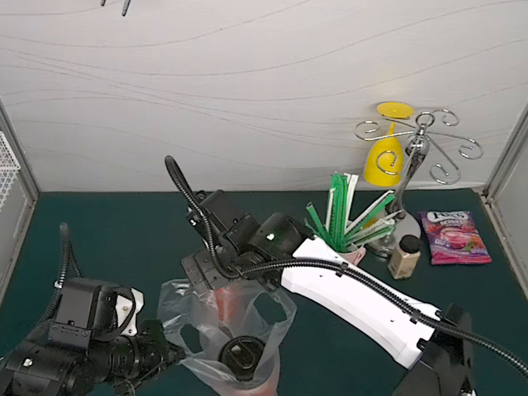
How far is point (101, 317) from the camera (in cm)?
56.9
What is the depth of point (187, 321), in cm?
77.7
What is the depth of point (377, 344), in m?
0.564
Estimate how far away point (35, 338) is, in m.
0.548
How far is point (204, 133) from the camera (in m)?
1.125
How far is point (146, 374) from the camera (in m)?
0.629
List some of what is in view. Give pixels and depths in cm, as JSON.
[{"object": "green straws bundle", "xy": [342, 235], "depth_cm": 103.2}, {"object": "pink snack packet", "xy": [453, 238], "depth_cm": 111.9}, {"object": "small brown bottle", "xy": [404, 259], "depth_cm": 102.0}, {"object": "yellow hanging cup", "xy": [389, 149], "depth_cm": 104.6}, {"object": "metal spiral cup stand", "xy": [399, 223], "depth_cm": 110.6}]
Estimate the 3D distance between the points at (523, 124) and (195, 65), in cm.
75.7
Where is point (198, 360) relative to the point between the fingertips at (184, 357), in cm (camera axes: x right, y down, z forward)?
2.2, 0.1, -1.2
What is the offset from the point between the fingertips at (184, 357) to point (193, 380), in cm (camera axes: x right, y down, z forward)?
1.5, 3.0, -1.5
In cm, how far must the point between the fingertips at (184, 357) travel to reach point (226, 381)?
7.2
